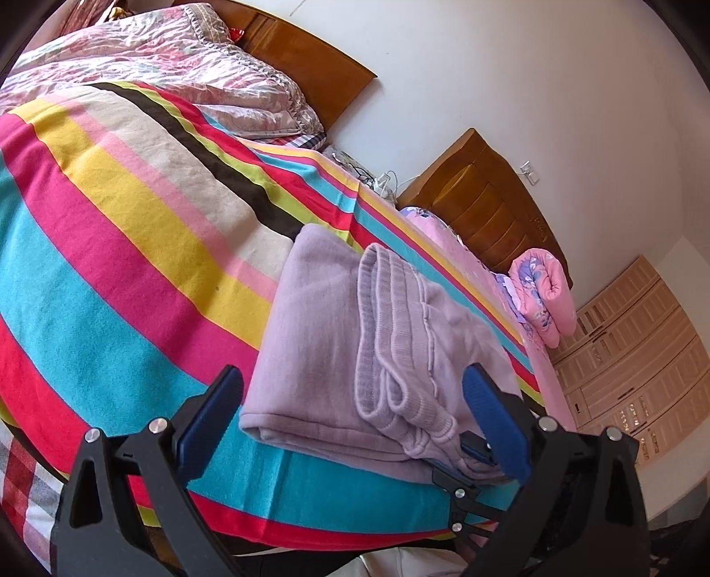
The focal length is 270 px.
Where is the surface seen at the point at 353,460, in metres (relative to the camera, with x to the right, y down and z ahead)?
(0.000, 0.115, 0.163)

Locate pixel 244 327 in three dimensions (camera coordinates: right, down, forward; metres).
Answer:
(-0.079, 0.025, 0.186)

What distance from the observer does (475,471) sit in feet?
0.588

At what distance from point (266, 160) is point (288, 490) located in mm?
408

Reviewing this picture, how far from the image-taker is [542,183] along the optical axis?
1.518 metres

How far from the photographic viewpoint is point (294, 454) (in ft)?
0.501

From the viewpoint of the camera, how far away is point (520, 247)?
5.588 feet

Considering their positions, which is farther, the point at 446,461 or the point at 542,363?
the point at 542,363

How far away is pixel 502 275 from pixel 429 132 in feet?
3.458

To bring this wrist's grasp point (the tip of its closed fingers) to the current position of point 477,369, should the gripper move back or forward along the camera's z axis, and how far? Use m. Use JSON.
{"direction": "back", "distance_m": 0.031}

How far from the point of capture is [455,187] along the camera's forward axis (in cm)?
145.2

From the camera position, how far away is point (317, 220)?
1.122 feet

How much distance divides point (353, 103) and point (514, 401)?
1651mm

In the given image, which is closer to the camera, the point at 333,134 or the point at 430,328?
the point at 430,328

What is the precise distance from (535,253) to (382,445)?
1916 mm

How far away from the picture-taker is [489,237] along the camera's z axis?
64.71 inches

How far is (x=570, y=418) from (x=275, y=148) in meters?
2.161

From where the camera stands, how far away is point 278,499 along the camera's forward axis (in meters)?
0.126

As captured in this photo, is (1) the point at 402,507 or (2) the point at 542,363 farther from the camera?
(2) the point at 542,363

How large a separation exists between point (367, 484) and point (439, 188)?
161.2cm

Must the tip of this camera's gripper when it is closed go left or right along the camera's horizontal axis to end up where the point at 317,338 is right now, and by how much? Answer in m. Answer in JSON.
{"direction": "left", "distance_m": 0.025}

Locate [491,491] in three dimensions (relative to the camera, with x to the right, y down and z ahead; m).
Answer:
(0.172, 0.249, 0.243)

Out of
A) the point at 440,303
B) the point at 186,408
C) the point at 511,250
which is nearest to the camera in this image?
the point at 186,408

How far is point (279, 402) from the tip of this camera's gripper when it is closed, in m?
0.049

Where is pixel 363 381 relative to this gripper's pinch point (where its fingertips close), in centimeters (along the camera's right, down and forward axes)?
(0.7, 2.7, 5.4)

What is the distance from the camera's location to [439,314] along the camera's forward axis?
0.264 meters

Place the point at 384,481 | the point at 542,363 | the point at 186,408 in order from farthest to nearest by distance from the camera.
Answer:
the point at 542,363 → the point at 384,481 → the point at 186,408
